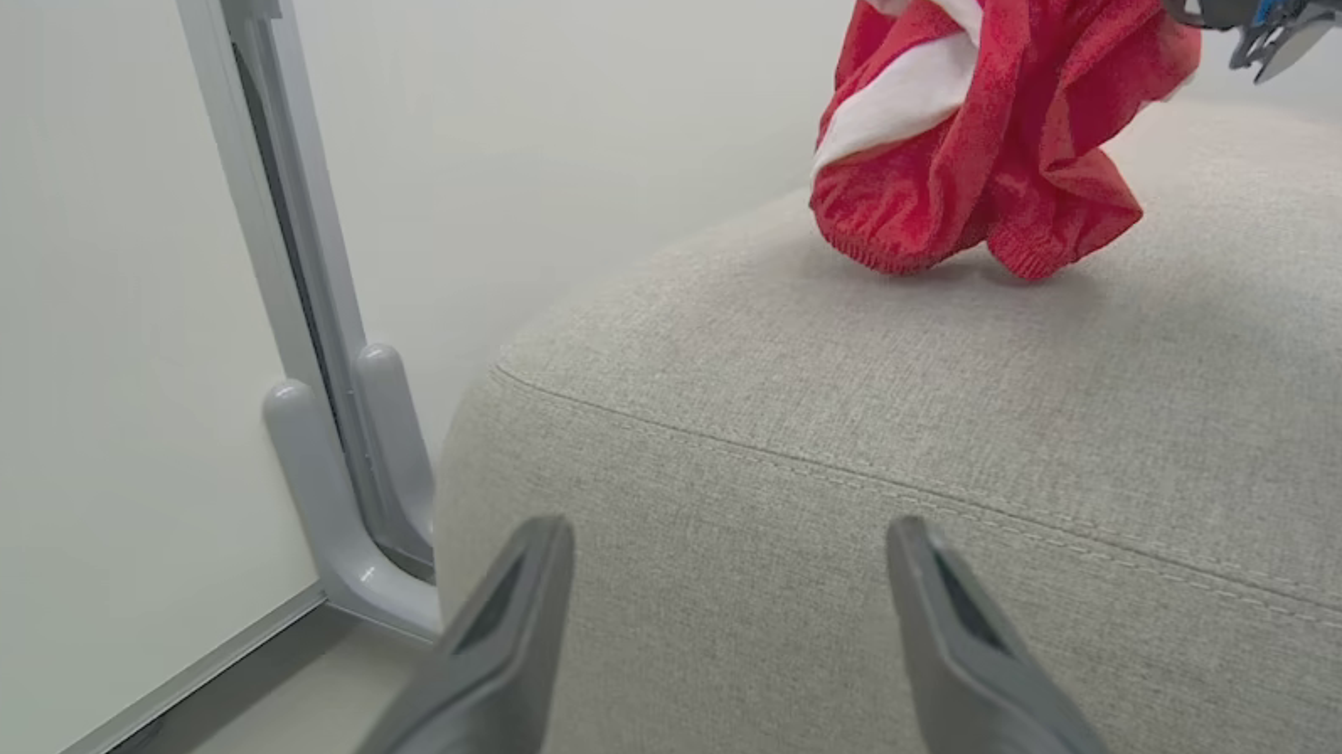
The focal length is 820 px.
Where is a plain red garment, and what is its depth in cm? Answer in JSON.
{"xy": [992, 86], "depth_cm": 30.6}
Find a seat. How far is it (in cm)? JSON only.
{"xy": [1194, 458], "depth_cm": 25.7}
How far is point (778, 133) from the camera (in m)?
1.091
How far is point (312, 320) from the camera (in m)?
0.595
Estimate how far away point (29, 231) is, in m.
0.418
